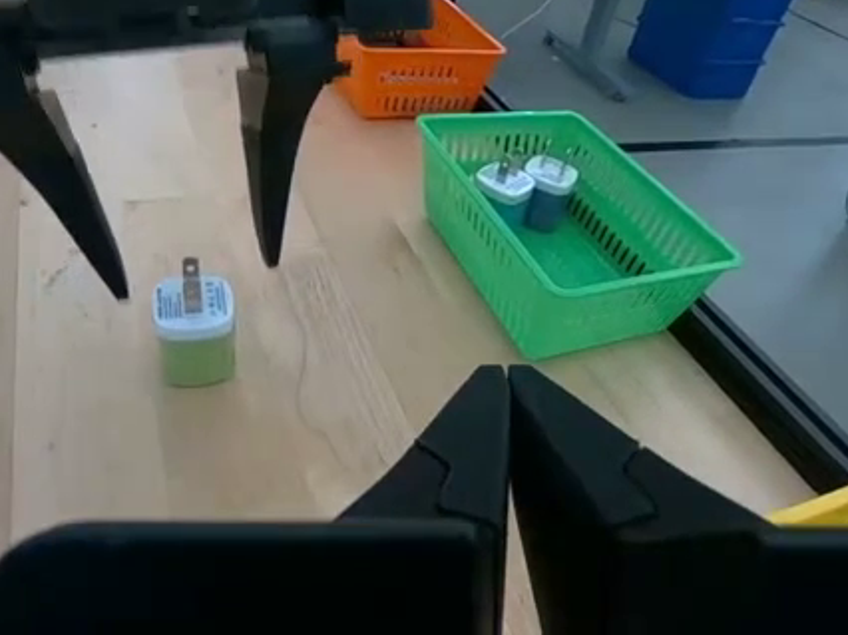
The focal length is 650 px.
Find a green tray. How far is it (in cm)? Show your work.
Location: (576, 235)
Edges: (466, 113), (655, 331)
Apparent size = sqrt((655 - 466)^2 + (331 - 113)^2) = 289 px
Real size ≈ 15.9 cm
Distance = focal length * real size / apparent size = 650 * 15.9 / 289 = 35.8 cm
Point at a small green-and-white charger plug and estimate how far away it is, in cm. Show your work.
Location: (192, 333)
Edges: (189, 257), (198, 386)
Apparent size = sqrt((198 - 189)^2 + (386 - 257)^2) = 129 px
Real size ≈ 5.2 cm
Distance = focal length * real size / apparent size = 650 * 5.2 / 129 = 26.2 cm
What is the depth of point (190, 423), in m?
0.247
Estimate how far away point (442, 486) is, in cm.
6.4
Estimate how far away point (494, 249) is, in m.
0.302
